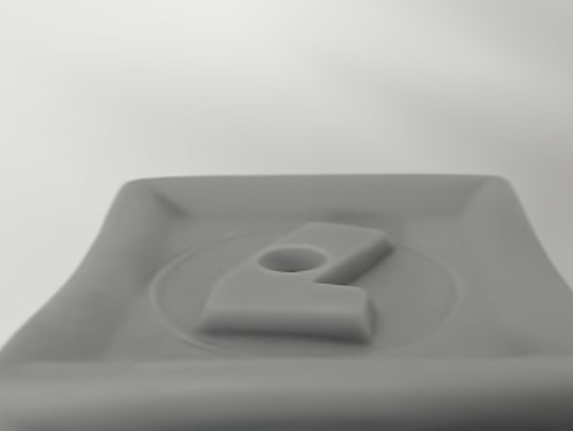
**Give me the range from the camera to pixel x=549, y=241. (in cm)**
26.7 cm

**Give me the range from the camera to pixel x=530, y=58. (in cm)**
24.7 cm

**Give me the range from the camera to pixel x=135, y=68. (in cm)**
25.4 cm

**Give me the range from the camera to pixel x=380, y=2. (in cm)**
24.3 cm

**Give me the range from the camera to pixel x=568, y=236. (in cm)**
26.6 cm

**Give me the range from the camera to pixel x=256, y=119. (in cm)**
25.8 cm

